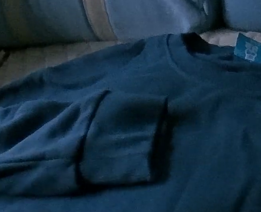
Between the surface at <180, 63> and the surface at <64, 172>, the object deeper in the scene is the surface at <180, 63>.
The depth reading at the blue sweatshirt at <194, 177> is twenty-one centimetres.
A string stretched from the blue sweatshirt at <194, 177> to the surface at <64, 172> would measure ten centimetres.
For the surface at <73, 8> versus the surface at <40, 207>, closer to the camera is the surface at <40, 207>.
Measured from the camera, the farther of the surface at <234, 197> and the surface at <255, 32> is the surface at <255, 32>.
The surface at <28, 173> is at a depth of twenty-four centimetres.
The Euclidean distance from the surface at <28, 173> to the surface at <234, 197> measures seventeen centimetres.
